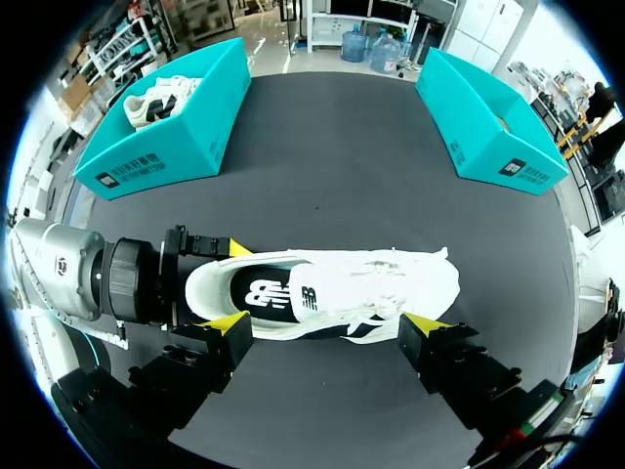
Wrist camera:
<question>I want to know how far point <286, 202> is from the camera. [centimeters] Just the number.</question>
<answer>28.1</answer>
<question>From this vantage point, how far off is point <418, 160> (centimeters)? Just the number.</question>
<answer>31.4</answer>
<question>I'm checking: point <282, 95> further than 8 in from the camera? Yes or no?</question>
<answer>yes</answer>
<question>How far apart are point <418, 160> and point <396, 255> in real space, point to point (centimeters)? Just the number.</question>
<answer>23.1</answer>
